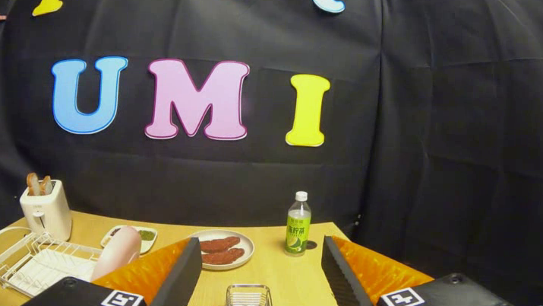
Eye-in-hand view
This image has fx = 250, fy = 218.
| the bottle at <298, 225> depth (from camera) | 23.7in. |
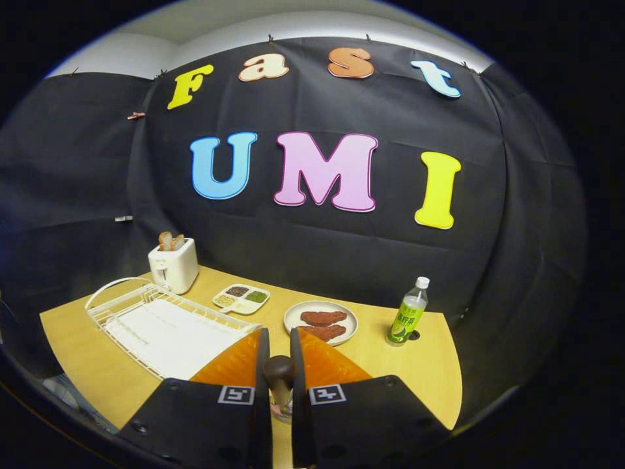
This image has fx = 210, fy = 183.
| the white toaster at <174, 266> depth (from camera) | 21.3in. |
